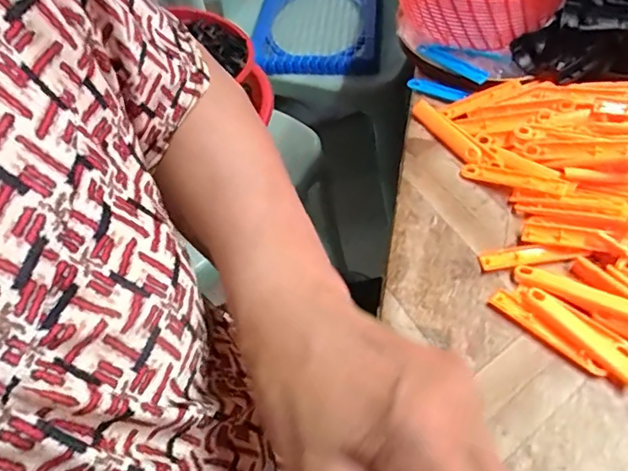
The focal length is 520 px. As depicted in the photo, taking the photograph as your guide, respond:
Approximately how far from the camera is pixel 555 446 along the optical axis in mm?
272

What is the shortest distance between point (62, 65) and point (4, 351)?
0.354 ft

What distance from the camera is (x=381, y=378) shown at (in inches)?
7.18

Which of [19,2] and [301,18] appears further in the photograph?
[301,18]

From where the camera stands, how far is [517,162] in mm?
384

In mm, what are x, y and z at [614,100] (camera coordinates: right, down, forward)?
(236, -105, 385)

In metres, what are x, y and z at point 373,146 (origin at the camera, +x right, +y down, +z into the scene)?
(0.119, -0.176, 1.011)

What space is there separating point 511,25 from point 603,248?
0.689 ft

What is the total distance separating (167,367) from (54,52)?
13.1 centimetres

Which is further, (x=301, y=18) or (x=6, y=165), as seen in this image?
(x=301, y=18)

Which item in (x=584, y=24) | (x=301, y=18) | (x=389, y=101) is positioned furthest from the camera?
(x=301, y=18)

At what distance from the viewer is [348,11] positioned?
3.570ft

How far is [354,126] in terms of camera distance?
1.003 meters

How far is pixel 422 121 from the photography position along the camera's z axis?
1.413 ft

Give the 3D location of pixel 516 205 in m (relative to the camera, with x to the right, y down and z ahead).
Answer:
(0.147, -0.022, 0.366)

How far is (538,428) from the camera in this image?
0.911ft

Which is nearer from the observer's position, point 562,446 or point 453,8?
point 562,446

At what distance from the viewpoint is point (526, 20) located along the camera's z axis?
440mm

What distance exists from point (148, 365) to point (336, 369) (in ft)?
0.257

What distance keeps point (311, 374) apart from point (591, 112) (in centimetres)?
32.9

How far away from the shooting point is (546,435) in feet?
0.904

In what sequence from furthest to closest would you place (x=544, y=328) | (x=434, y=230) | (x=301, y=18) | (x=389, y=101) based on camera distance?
1. (x=301, y=18)
2. (x=389, y=101)
3. (x=434, y=230)
4. (x=544, y=328)
